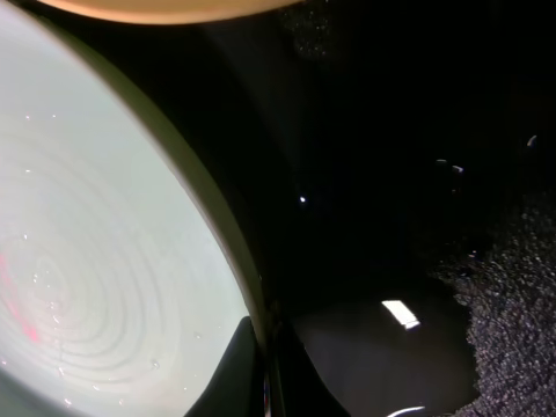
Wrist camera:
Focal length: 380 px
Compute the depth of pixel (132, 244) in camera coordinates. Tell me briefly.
10.2 cm.
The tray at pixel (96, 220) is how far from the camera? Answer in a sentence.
The tray at pixel (96, 220) sits about 10.3 cm away.
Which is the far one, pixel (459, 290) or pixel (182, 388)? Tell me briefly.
Looks like pixel (182, 388).
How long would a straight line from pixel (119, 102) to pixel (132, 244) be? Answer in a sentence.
That's roughly 3.9 cm.
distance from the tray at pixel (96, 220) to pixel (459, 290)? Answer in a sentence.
I'd say 9.4 cm.
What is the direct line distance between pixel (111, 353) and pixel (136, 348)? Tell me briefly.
~1.3 cm
